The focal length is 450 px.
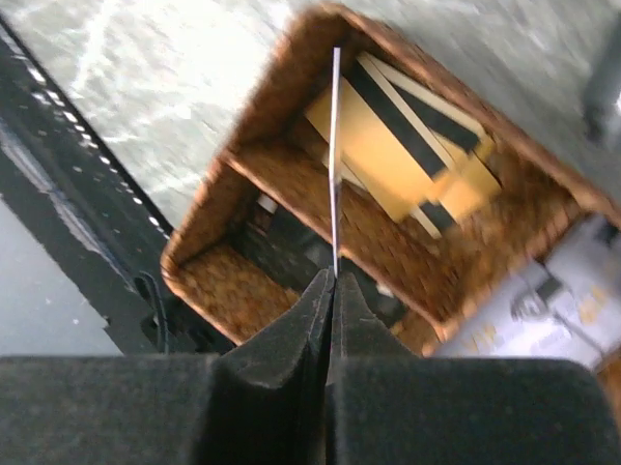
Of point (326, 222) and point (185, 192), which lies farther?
point (185, 192)

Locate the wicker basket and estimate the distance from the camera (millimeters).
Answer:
[205, 216], 283 millimeters

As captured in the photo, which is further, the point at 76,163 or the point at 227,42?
the point at 76,163

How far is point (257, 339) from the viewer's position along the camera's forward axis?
0.298ft

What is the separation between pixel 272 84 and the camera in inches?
8.93

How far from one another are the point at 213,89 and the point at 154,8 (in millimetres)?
67

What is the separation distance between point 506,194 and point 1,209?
42.5 centimetres

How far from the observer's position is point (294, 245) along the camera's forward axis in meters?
0.326

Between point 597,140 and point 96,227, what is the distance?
374 mm

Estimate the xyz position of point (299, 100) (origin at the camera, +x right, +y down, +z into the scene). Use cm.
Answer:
(-0.7, -8.2, 27.9)

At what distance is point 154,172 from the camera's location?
1.177 ft

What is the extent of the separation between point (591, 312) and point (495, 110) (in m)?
0.140

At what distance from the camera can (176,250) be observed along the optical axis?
275 mm

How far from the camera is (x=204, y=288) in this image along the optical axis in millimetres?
296

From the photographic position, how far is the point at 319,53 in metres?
0.246

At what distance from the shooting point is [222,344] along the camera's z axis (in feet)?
1.234

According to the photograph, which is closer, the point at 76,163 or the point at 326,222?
the point at 326,222

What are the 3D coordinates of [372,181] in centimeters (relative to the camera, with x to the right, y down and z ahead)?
(4.1, -3.3, 29.0)

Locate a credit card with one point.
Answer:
(334, 134)
